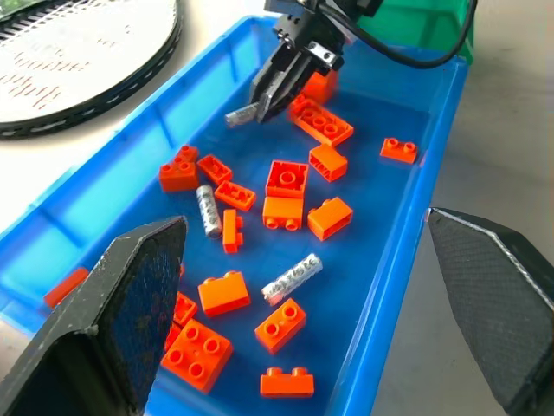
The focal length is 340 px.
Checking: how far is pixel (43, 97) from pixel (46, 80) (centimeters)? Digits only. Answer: 3.1
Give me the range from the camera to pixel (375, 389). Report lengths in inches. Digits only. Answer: 5.9
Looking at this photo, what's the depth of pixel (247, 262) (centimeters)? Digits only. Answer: 24.3
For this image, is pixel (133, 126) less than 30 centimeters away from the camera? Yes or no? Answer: Yes
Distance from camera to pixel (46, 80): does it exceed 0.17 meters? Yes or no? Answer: Yes
